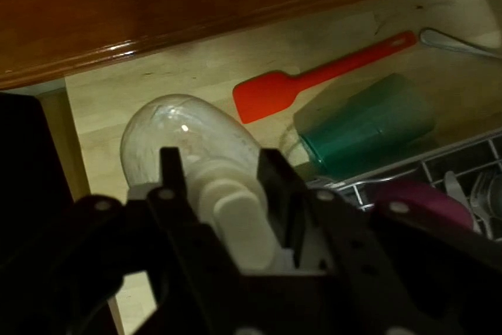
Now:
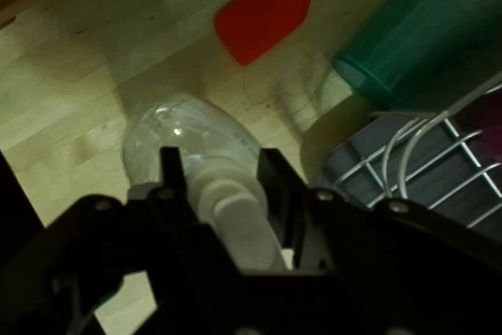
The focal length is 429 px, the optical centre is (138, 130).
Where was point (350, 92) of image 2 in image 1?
[307, 160]
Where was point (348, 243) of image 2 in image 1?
on the gripper
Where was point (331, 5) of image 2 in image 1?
[309, 101]
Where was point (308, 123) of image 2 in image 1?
hidden
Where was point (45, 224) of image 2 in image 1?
[90, 187]
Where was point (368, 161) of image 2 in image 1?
hidden
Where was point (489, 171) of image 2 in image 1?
hidden
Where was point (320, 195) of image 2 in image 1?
on the gripper
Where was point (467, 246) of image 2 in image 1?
on the gripper
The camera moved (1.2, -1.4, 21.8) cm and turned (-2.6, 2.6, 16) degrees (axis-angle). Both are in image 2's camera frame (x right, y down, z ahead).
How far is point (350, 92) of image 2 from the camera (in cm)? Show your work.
Match in image 1: (307, 160)
Lens distortion: small
Without the rotation = (307, 160) rotated by (2.6, -2.6, -16) degrees = (284, 96)
Disparity in x = 284 - 350 = -66 px
Pixels from centre = 284 - 138 = 146 px
Depth = (focal length * move right - pixels from centre * move ahead) / disparity = (429 * 1.2 - 146 * 21.8) / (-66) = (514.8 - 3182.8) / (-66) = -2668 / (-66) = 40.4 cm
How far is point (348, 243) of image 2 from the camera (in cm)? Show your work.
Match in image 1: it moves with the camera, so can't triangulate
Depth by eye ≈ 9.7 cm
